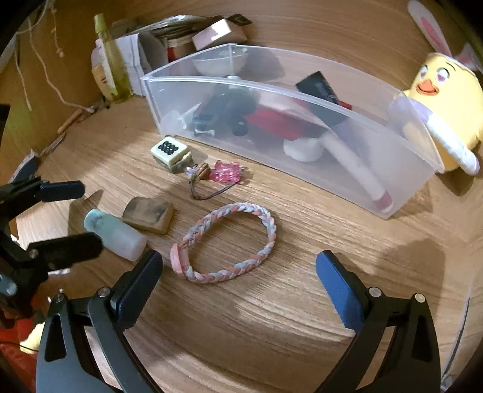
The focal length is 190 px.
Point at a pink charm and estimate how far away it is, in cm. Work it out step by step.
Location: (223, 172)
Opposite edges: (211, 170), (241, 174)
Apparent size = sqrt((241 - 211)**2 + (174 - 170)**2) = 30 px
True size ~ 2.6 cm
Distance from the camera = focal length * true size / apparent size = 190 * 2.6 / 30 = 16.5 cm
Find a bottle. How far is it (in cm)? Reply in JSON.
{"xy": [118, 236], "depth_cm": 11.4}
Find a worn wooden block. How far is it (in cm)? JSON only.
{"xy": [151, 214], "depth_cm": 12.8}
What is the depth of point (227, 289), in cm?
10.7
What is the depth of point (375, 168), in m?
0.10
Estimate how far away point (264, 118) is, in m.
0.12
